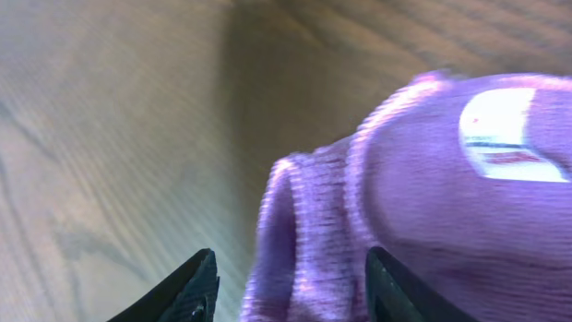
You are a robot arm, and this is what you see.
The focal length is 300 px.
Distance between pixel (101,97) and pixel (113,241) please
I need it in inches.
4.7
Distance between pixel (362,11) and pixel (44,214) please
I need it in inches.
11.3
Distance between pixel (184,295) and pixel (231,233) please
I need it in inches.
3.9
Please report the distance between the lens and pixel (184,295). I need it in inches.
2.9
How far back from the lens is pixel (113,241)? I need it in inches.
8.2
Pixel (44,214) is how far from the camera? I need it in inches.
9.8
